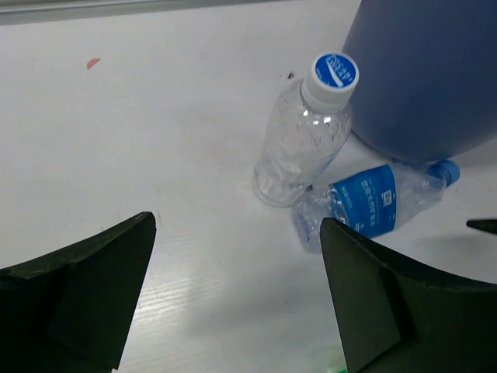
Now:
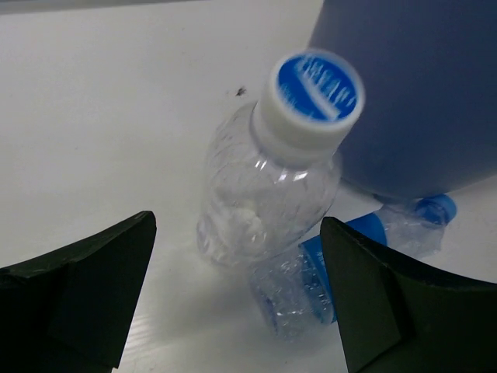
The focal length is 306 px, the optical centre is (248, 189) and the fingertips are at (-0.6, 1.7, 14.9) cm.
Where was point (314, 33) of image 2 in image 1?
[353, 29]
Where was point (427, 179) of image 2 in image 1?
[430, 142]
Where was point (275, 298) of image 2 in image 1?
[309, 219]
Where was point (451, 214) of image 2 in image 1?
[455, 177]
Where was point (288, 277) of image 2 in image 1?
[320, 204]
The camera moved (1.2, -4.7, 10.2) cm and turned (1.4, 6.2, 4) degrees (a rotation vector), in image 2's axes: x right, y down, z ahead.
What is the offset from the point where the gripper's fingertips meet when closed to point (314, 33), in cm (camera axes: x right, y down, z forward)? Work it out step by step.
In image 1: (353, 29)
Lens distortion: small
With the camera's turn undone = (353, 29) rotated by (-1.4, -6.2, -4) degrees = (306, 37)
Disparity in x = 306 − 314 = -8 px, too small to triangulate
Estimated depth ≈ 24.4 cm
Right of the camera = (x − centre x) × depth / focal length = (314 − 248) × 24.4 / 306 = 5.3 cm
Down from the camera = (y − centre y) × depth / focal length = (33 − 189) × 24.4 / 306 = -12.4 cm
From the fingertips = (right, down, depth) − fingertips = (5.3, -12.4, 24.4) − (-0.6, 1.7, 14.9) = (5.9, -14.1, 9.5) cm
Between the fingers? no
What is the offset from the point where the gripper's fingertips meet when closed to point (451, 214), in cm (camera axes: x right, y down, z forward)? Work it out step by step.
In image 1: (455, 177)
Lens distortion: small
With the camera's turn undone = (455, 177) rotated by (-1.4, -6.2, -4) degrees = (409, 173)
Disparity in x = 409 − 451 = -42 px
Pixels from centre = 409 − 248 = 161 px
Depth = (focal length × move right − pixels from centre × move ahead) / disparity = (306 × 1.2 − 161 × 10.2) / (-42) = (367.2 − 1642.2) / (-42) = -1275 / (-42) = 30.4 cm
Right of the camera ≈ 20.4 cm
Down from the camera ≈ 2.5 cm
From the fingertips = (right, down, depth) − fingertips = (20.4, 2.5, 30.4) − (-0.6, 1.7, 14.9) = (21.0, 0.8, 15.5) cm
Between the fingers? no
